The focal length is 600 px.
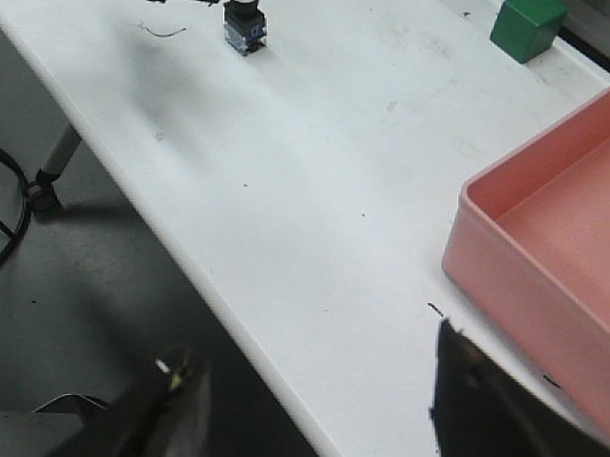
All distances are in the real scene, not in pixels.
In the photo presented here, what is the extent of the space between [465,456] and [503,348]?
0.383 metres

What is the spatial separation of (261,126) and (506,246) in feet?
0.858

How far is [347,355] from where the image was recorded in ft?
1.449

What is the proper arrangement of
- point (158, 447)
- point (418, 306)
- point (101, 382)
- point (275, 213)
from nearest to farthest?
point (158, 447) < point (418, 306) < point (275, 213) < point (101, 382)

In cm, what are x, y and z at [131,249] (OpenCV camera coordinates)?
(-37.4, 4.4, 129.4)

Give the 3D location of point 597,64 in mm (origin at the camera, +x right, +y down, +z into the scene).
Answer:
(305, -171, 626)

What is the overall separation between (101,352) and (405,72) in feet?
2.804

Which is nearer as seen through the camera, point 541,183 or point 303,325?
point 303,325

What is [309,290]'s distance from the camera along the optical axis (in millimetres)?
469

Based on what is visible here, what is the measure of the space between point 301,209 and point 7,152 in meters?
1.145

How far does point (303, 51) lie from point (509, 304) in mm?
336

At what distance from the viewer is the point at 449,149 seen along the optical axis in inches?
21.94

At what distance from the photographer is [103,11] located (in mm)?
625

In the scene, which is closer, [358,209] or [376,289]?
[376,289]

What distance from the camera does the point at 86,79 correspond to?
572 millimetres

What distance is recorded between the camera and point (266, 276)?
0.473 meters

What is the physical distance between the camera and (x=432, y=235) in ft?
1.657

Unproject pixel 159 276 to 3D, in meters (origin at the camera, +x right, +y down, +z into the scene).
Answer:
(-0.307, 0.102, 1.263)

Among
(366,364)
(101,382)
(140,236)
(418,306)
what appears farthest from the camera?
(140,236)

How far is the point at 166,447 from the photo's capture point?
9.0 cm

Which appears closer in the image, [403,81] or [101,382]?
[403,81]

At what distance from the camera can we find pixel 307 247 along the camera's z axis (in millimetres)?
490

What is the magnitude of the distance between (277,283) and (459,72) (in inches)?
12.07
